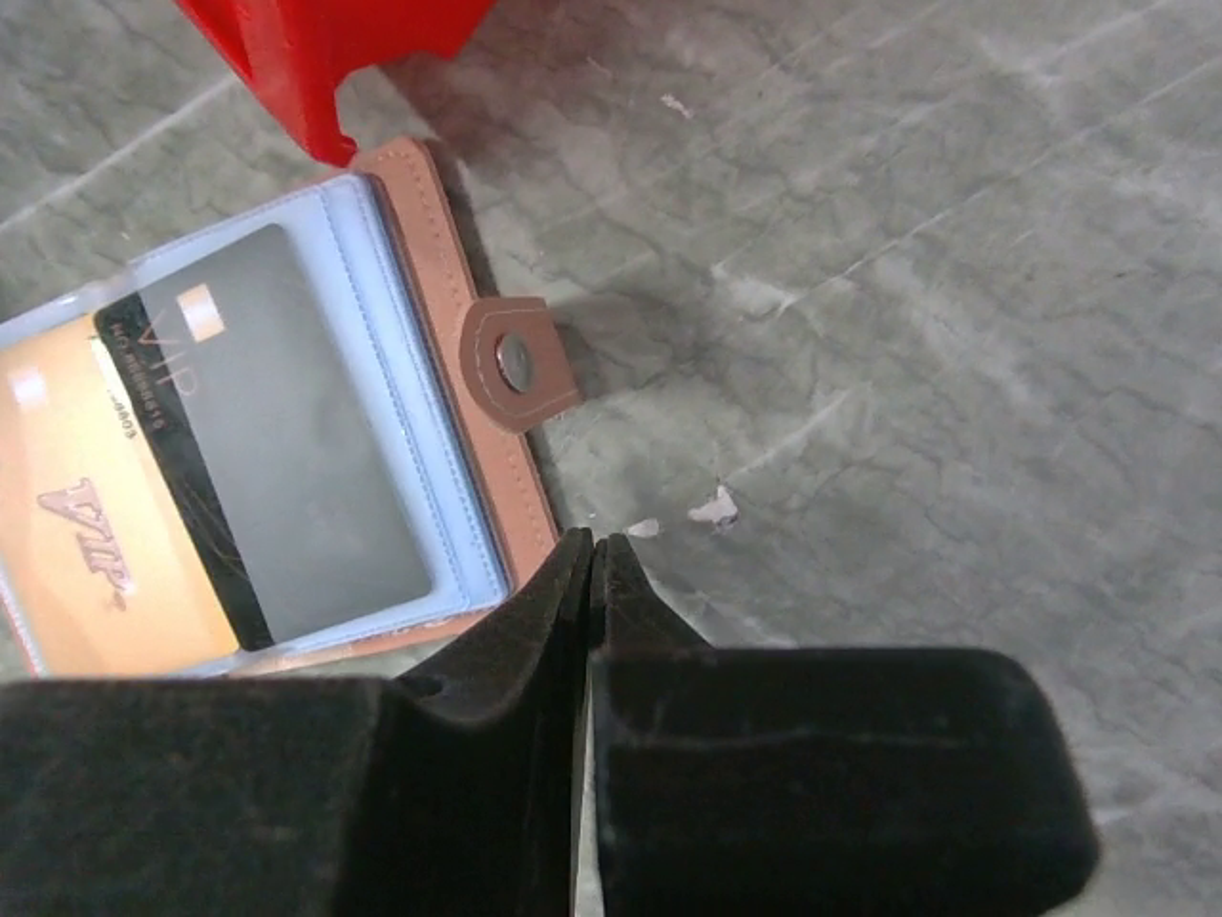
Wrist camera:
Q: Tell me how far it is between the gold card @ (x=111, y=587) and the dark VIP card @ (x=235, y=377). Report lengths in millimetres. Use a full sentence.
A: The distance from the gold card @ (x=111, y=587) to the dark VIP card @ (x=235, y=377) is 64 mm.
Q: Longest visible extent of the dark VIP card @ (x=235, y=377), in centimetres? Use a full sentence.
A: The estimate for the length of the dark VIP card @ (x=235, y=377) is 8.6 cm.
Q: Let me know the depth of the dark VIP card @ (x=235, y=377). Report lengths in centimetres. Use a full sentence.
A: The camera is separated from the dark VIP card @ (x=235, y=377) by 16.5 cm.
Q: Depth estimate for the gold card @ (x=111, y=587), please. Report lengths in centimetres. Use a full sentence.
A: The range from the camera to the gold card @ (x=111, y=587) is 18.0 cm.
